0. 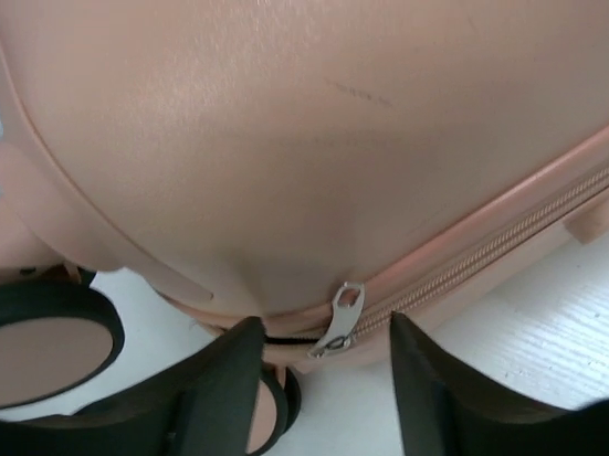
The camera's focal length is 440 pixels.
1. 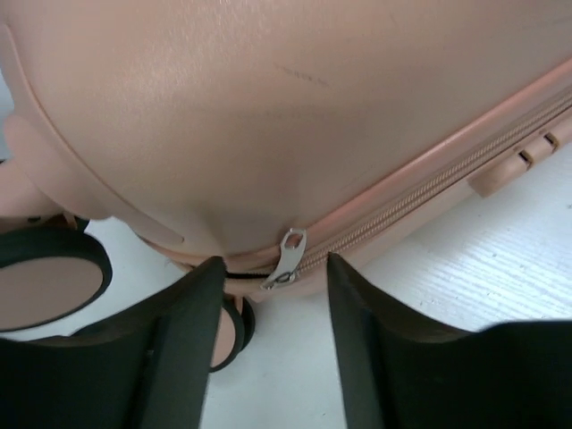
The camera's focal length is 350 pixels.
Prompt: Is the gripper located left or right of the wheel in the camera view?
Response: right

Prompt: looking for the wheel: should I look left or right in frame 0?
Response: left

